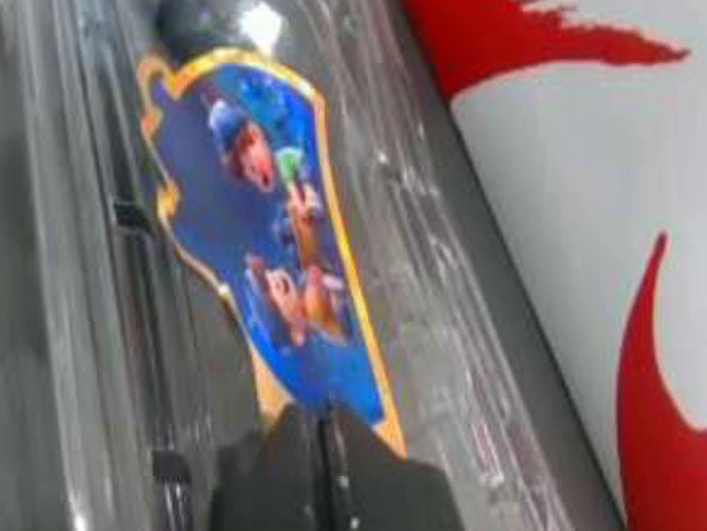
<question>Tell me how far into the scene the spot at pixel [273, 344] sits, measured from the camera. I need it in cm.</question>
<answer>Approximately 17.5 cm.</answer>
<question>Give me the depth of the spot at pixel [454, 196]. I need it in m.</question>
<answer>Maybe 0.332 m.</answer>
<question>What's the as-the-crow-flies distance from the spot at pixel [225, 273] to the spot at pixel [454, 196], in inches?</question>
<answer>Approximately 6.8 in.</answer>
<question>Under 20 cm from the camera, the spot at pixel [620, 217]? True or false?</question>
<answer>False.</answer>
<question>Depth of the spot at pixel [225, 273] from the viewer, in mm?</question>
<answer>It's 175 mm away.</answer>
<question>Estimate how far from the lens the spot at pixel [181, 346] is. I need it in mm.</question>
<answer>That's 164 mm.</answer>
